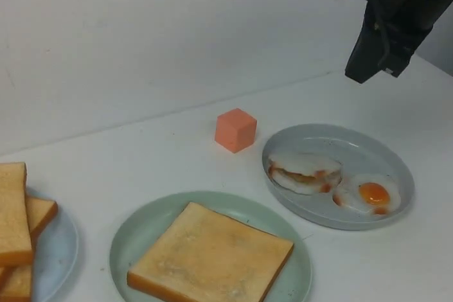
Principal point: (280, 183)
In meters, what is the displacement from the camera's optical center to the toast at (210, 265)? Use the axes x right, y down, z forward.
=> (-0.067, 0.077, 0.547)
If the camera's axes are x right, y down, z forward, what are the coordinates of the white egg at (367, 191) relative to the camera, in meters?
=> (0.103, 0.010, 0.694)
